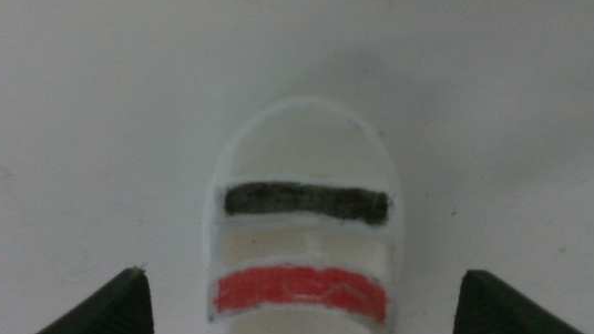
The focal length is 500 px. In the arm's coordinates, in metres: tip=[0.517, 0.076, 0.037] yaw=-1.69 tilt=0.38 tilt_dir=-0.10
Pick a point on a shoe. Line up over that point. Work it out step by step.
Shoe: at (301, 244)
Going straight down, the gripper lands at: (297, 313)
Offset right in the image ≈ 0.002 m
Offset up in the image ≈ 0.015 m
Image right, in the arm's axes = (cos(yaw), sin(yaw)) = (cos(-1.69), sin(-1.69)) = (-0.119, -0.993)
Image up, in the arm's axes = (-sin(yaw), cos(yaw)) = (0.993, -0.119)
Move = offset right * image right + offset up * image up = 0.002 * (-0.119, -0.993) + 0.015 * (0.993, -0.119) = (0.015, -0.004) m
New position = tip + move = (0.517, 0.076) + (0.015, -0.004) = (0.532, 0.072) m
Distance to move = sqrt(0.015^2 + (-0.004)^2) = 0.016 m
Lined up already (within 0.02 m)? 0.016 < 0.02, so yes
